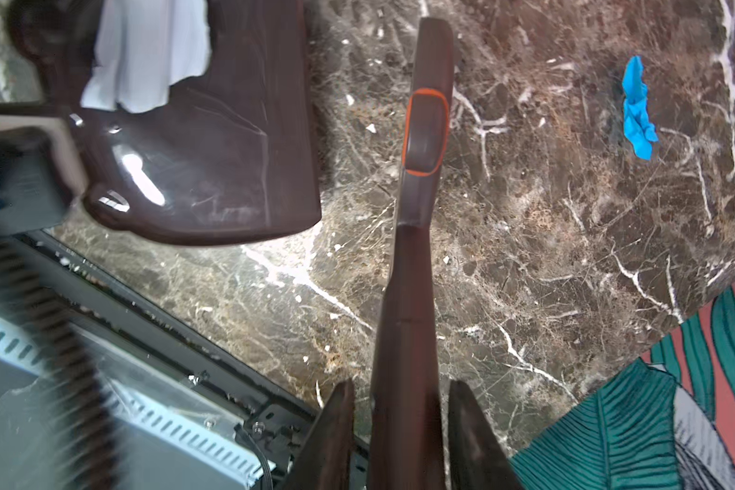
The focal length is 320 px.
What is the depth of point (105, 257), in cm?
27.9
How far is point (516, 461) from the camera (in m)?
0.53
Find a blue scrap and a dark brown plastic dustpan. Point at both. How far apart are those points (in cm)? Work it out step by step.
Blue scrap: pixel (637, 111), depth: about 29.9 cm
Dark brown plastic dustpan: pixel (222, 145), depth: about 22.8 cm
Gap in the image plane: about 35.4 cm
Depth gap = 29.9 - 22.8 = 7.1 cm
Straight-line distance = sqrt(gap in the image plane^2 + depth gap^2) = sqrt(35.4^2 + 7.1^2) = 36.1 cm
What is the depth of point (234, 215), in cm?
25.1
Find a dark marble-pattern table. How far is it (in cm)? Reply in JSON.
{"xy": [560, 227], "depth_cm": 34.8}
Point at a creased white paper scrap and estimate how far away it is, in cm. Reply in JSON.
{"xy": [149, 52], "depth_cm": 19.0}
